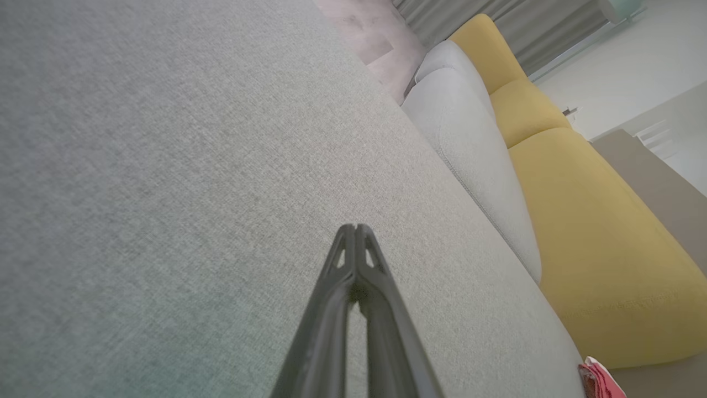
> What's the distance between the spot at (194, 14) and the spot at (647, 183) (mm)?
~1735 mm
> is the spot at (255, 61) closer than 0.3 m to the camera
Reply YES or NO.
YES
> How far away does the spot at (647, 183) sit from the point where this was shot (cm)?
~115.4 cm
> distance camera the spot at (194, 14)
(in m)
~0.182 m
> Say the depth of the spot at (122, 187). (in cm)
~11.5 cm
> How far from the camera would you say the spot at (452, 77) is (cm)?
~124.8 cm
